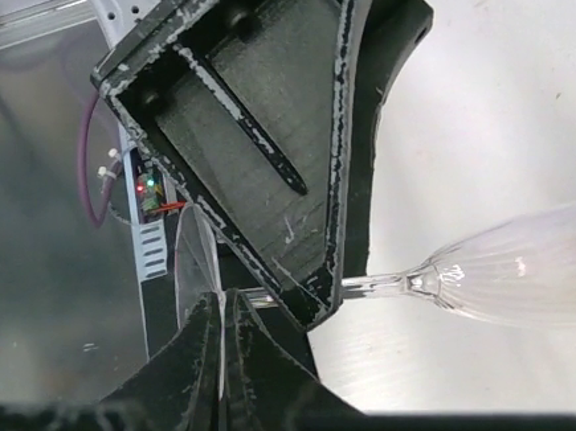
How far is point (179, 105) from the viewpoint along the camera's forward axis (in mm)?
158

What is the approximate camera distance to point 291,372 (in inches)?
3.60

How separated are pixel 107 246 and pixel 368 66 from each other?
13.80 inches

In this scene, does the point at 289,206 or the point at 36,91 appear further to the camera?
the point at 36,91

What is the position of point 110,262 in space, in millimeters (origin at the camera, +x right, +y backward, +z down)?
(-163, -507, 43)

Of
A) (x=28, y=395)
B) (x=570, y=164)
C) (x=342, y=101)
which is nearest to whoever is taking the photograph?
(x=342, y=101)

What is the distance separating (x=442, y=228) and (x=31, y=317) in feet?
1.200

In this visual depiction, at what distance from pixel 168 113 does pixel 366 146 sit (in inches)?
3.97

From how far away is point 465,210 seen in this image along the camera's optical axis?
0.494 meters

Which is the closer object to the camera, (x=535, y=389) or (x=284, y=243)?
(x=284, y=243)

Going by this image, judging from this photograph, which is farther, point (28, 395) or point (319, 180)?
point (28, 395)

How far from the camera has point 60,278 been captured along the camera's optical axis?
0.504 metres

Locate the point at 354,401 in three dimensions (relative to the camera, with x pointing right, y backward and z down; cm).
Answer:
(4.8, -42.6, 13.8)

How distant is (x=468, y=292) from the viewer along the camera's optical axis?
191 mm

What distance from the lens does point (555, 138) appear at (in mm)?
520

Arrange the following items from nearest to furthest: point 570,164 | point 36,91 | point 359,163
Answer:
1. point 359,163
2. point 570,164
3. point 36,91

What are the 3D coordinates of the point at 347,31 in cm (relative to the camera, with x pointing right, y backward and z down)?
(1.4, -14.7, -4.6)

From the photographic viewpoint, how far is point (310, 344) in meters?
0.451

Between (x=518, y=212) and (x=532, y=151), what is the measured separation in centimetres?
6.3

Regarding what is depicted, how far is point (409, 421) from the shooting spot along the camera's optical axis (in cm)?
3.4

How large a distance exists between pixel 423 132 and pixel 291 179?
16.07 inches

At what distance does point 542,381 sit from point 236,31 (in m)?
0.369

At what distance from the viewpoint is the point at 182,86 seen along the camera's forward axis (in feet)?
0.517
